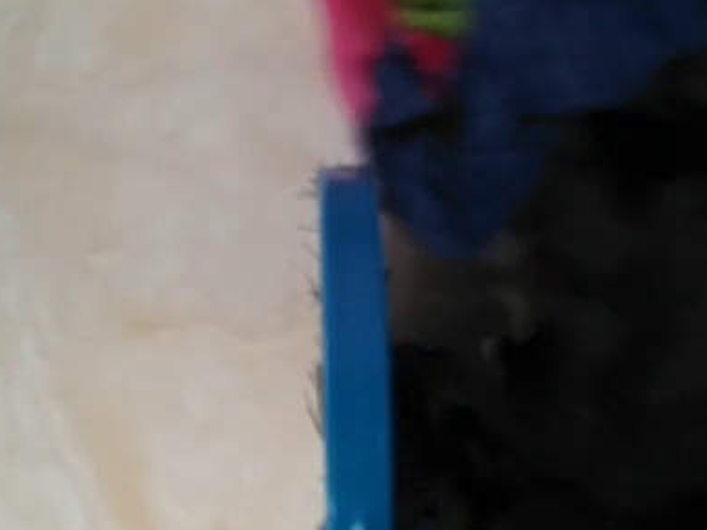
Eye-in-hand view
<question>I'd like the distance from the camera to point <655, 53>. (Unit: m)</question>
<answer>0.132 metres.</answer>
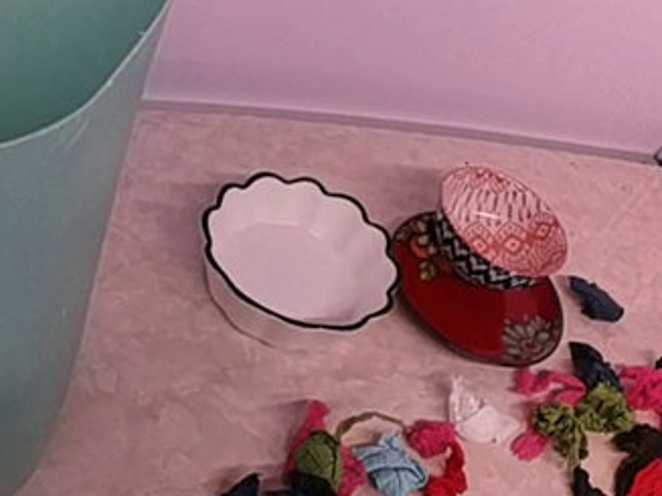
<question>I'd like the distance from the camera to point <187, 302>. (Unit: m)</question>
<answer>0.475 metres.</answer>
